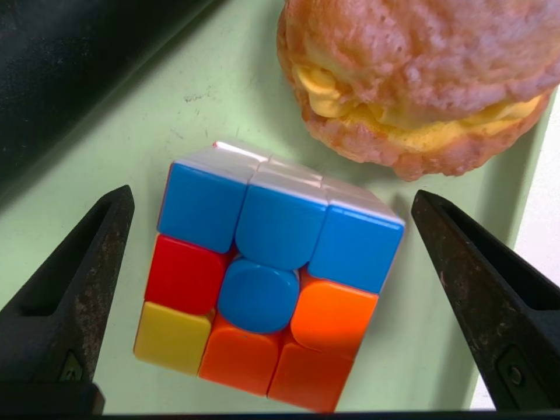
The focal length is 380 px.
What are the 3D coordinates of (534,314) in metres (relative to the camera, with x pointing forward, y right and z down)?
(0.078, 0.050, 0.021)

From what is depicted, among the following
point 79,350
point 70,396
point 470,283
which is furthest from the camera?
point 470,283

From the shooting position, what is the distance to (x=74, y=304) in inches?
2.90

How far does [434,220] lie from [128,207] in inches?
3.63

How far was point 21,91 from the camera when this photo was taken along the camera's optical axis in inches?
3.93

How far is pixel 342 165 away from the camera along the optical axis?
0.454ft

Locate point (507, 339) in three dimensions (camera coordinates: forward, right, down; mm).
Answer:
(84, 48, 28)

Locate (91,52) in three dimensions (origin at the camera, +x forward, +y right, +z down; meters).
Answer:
(0.101, -0.053, -0.044)

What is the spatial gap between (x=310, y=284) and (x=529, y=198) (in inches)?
3.88

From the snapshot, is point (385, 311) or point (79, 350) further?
point (385, 311)

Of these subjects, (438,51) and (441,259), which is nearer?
(438,51)

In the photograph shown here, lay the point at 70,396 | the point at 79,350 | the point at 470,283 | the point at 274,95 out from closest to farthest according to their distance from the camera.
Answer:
the point at 70,396
the point at 79,350
the point at 470,283
the point at 274,95

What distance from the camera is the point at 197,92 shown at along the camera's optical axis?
133mm

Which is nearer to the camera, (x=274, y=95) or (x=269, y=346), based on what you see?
(x=269, y=346)

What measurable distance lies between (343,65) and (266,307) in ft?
0.194

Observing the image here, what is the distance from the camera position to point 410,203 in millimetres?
141

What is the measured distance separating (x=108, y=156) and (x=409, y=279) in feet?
0.410

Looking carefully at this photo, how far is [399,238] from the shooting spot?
0.087 metres

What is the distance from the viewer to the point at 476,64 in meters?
0.077

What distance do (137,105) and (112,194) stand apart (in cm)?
4.3

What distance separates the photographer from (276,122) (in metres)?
0.135

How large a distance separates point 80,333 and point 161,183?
74 mm

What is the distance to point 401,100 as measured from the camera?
8.5cm
